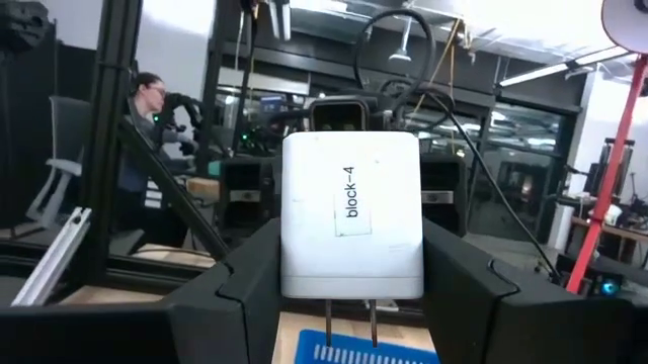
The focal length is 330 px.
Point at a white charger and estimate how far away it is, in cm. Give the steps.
Location: (351, 220)
Edge pixels: (352, 131), (352, 298)
Span in pixels = 298 - 131 = 167 px
Real span: about 4.5 cm
Depth = focal length * real span / span in pixels = 330 * 4.5 / 167 = 8.9 cm
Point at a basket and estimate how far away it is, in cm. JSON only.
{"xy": [356, 348], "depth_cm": 32.7}
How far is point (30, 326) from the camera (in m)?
0.04
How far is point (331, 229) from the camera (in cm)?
8.8
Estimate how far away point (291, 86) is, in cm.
405.8
